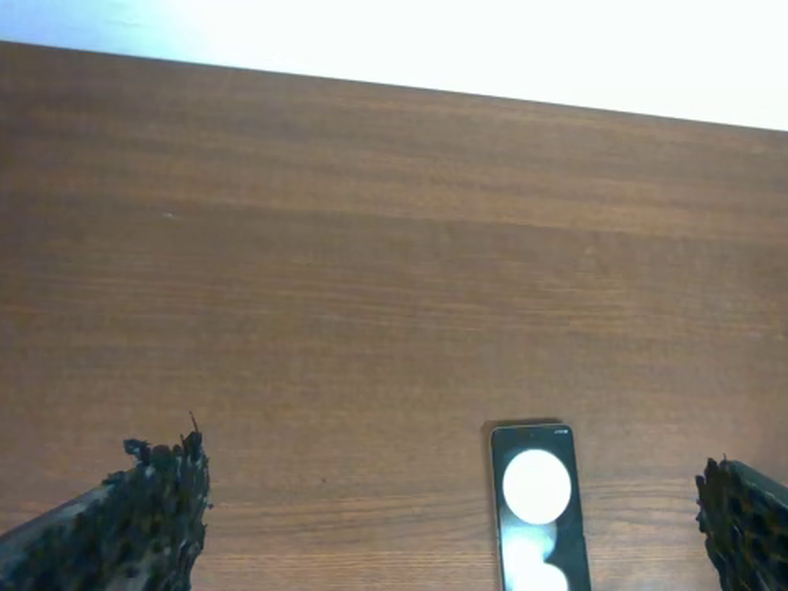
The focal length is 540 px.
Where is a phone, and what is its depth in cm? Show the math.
Position in the image: (542, 550)
Opposite edges: (496, 511), (580, 504)
Size in pixels = √((580 - 496)² + (511 - 504)²) = 84 px
Real size ≈ 6.9 cm
Distance from the camera = focal length · real size / size in pixels = 540 · 6.9 / 84 = 44.4 cm
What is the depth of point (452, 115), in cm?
54.1
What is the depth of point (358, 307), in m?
0.458
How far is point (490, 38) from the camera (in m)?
0.487
